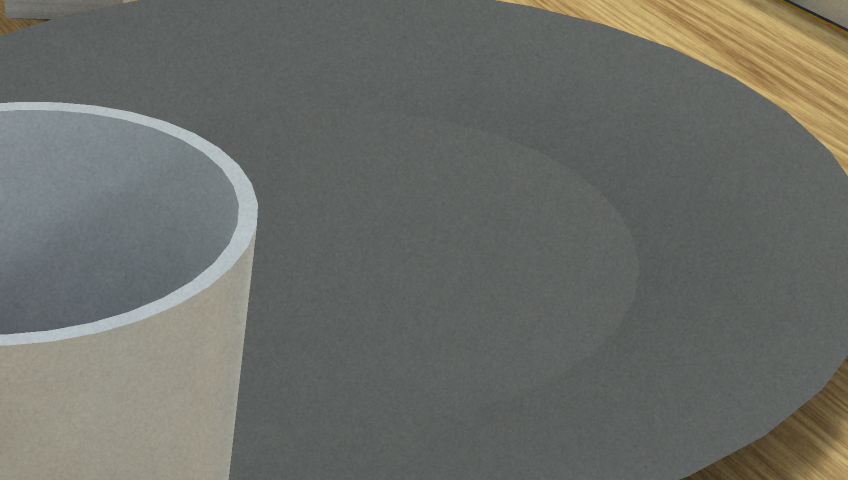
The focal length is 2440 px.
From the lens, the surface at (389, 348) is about 21.3 in away.
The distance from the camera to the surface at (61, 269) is 16.7 in.
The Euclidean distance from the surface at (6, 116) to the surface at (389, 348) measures 5.9 in.
